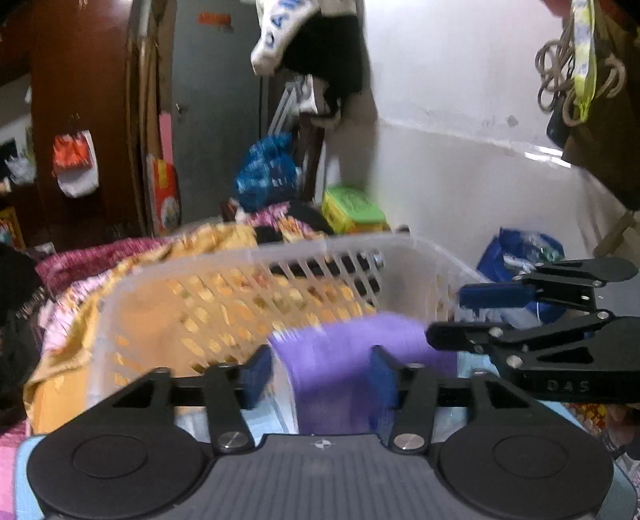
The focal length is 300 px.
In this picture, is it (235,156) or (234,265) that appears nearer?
(234,265)

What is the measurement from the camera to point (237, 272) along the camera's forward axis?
0.749 ft

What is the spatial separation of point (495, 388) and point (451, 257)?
0.200 m

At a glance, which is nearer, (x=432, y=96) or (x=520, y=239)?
(x=520, y=239)

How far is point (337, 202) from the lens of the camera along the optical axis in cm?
111.3

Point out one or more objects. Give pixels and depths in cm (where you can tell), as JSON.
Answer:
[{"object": "basket", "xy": [168, 316], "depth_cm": 20.4}, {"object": "purple pack", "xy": [348, 360]}]

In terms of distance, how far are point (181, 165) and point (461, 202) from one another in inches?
84.18

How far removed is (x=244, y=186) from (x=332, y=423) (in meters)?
1.341

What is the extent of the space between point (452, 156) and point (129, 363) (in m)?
0.920

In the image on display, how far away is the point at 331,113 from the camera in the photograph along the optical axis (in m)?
1.134

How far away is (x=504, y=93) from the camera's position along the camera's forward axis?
0.550 m

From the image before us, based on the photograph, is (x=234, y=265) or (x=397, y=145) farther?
(x=397, y=145)

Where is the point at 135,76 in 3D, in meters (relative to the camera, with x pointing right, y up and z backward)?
(-1.357, 1.523, -1.467)

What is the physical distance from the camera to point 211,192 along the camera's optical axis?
233.6cm

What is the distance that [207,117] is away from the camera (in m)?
1.993

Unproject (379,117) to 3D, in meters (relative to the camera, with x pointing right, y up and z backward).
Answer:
(0.231, 0.642, -1.009)

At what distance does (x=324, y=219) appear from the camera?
115.8 centimetres

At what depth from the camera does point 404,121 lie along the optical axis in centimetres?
90.8
